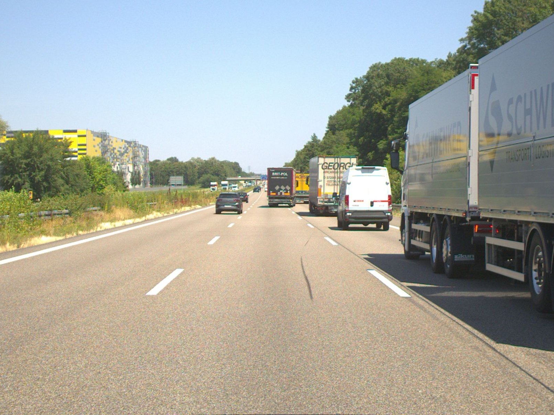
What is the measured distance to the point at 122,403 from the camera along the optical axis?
8.66 m

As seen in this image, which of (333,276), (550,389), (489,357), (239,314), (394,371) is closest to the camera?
(550,389)

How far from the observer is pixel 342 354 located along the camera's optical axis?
11227 millimetres

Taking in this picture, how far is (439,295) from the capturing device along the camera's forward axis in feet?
59.0

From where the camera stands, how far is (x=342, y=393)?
360 inches

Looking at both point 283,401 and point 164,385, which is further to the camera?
point 164,385

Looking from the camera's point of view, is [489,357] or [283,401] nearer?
[283,401]

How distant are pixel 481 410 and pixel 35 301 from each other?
9.41 meters

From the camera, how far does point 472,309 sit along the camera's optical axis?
1582 cm

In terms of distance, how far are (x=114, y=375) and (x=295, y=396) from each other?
1783 mm

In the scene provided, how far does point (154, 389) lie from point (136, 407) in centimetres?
87

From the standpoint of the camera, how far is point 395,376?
9.96 metres

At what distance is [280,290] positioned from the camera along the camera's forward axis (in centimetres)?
1836

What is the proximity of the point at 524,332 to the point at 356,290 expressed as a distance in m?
5.57

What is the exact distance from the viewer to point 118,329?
518 inches

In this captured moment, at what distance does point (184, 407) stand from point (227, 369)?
72.5 inches

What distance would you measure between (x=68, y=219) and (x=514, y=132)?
30.1m

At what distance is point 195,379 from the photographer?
980 centimetres

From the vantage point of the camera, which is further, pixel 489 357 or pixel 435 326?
pixel 435 326

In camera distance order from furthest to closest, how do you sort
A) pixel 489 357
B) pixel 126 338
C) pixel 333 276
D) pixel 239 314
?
pixel 333 276
pixel 239 314
pixel 126 338
pixel 489 357

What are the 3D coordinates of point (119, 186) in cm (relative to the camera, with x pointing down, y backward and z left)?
(-113, -6384, 846)

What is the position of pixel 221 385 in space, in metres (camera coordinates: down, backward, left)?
(1.40, -9.43, 0.44)

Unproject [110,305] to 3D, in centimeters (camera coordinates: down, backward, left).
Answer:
(130, -1581, 221)
